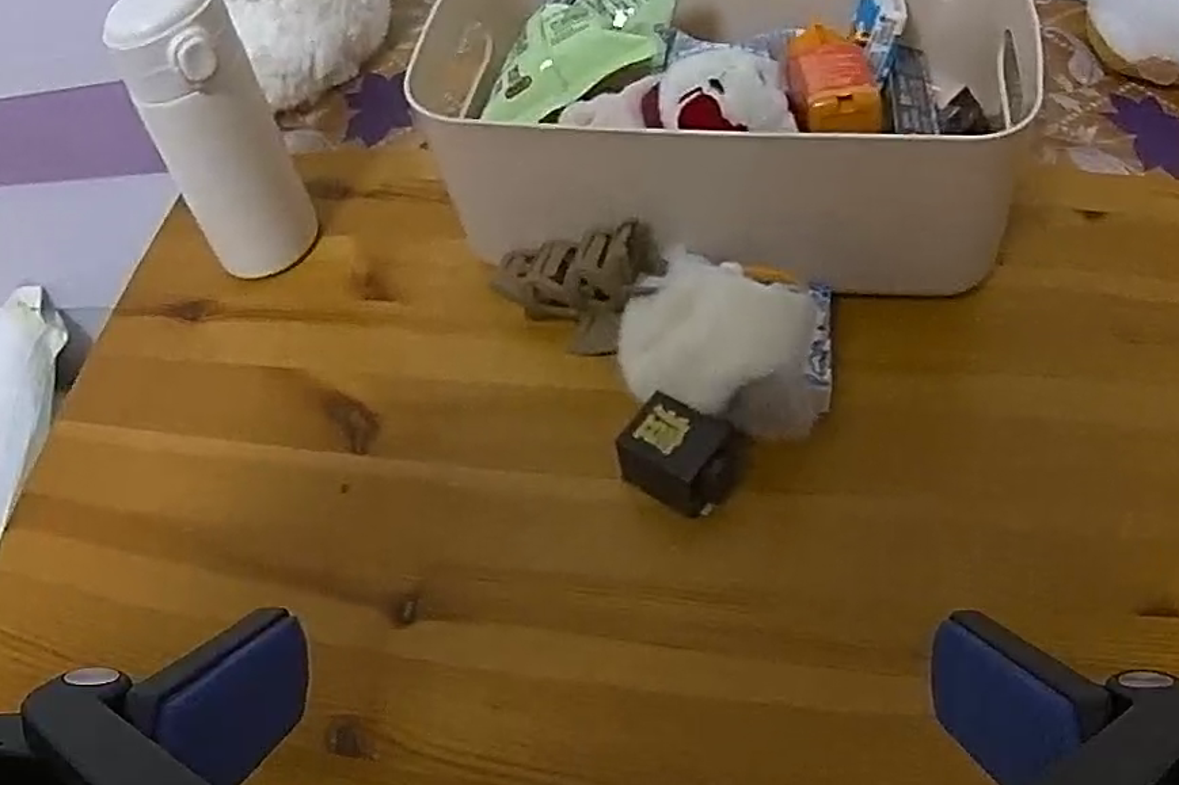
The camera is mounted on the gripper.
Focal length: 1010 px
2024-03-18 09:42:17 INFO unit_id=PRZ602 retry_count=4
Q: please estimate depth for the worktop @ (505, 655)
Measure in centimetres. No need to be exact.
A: 41
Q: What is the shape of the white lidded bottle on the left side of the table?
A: The bottle is cylindrical.
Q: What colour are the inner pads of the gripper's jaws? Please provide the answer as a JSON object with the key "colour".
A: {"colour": "blue"}
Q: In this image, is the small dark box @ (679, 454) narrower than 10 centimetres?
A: yes
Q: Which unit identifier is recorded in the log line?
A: PRZ602
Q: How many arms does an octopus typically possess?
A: Eight arms
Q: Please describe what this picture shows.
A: The picture shows a wooden table holding a pale container filled with assorted items, a white bottle, and a small group of objects including a fluffy white item and a dark box, with the jaws of a gripper visible at the lower edges.
